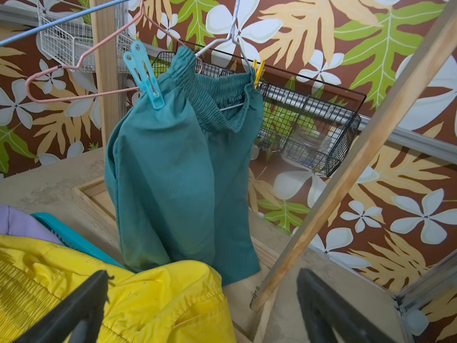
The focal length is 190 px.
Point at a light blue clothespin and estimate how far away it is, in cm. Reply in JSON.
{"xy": [137, 61], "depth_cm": 17.3}
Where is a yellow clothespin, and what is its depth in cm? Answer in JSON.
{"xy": [261, 68], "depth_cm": 41.2}
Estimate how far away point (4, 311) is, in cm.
22.2
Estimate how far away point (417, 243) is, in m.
0.519
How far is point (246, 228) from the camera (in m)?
0.516
